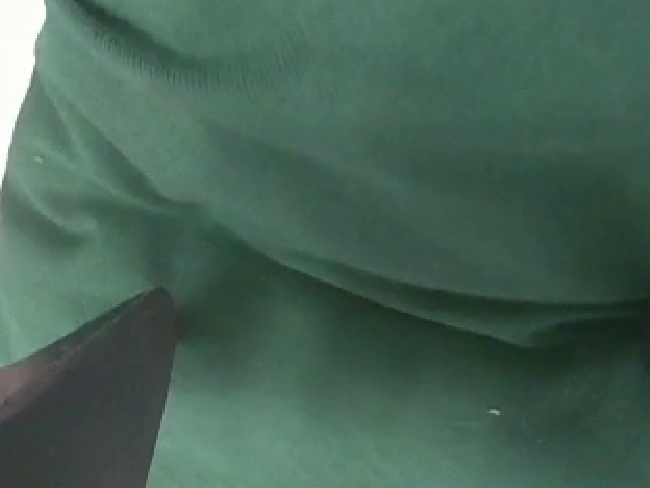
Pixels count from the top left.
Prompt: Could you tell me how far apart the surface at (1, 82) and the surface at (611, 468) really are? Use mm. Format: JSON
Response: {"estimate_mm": 179}

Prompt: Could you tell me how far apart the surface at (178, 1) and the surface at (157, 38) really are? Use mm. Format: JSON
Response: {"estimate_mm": 9}

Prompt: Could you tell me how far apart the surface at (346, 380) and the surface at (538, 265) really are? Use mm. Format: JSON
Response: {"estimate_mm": 43}

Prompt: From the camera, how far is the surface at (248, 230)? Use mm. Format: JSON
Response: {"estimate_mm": 156}

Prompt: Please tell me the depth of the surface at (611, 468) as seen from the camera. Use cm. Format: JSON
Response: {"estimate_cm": 14.5}

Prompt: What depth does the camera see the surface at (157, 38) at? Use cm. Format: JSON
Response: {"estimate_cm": 14.1}

